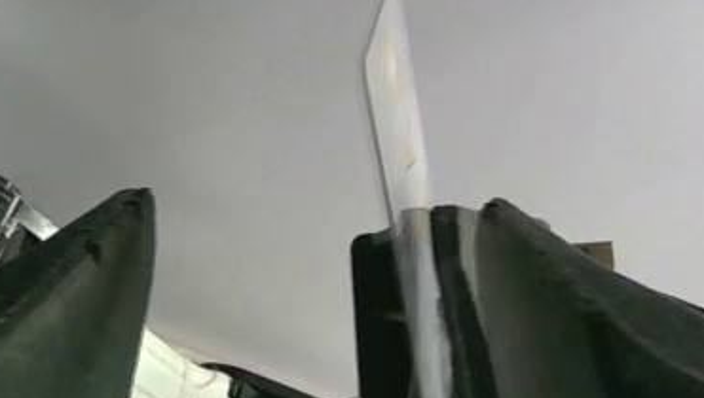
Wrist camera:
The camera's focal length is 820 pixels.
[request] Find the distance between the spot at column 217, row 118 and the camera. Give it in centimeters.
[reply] The depth of the spot at column 217, row 118 is 67.6 centimeters.
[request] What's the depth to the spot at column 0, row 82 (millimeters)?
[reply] The spot at column 0, row 82 is at a depth of 657 millimeters.
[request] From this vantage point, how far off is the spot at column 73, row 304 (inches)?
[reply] The spot at column 73, row 304 is at a depth of 3.9 inches.
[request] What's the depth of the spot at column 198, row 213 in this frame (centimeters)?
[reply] The camera sees the spot at column 198, row 213 at a depth of 72.2 centimeters.
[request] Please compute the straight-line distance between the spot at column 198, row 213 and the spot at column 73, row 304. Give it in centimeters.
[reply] distance from the spot at column 198, row 213 to the spot at column 73, row 304 is roughly 63.2 centimeters
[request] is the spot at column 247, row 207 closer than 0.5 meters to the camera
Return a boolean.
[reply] false
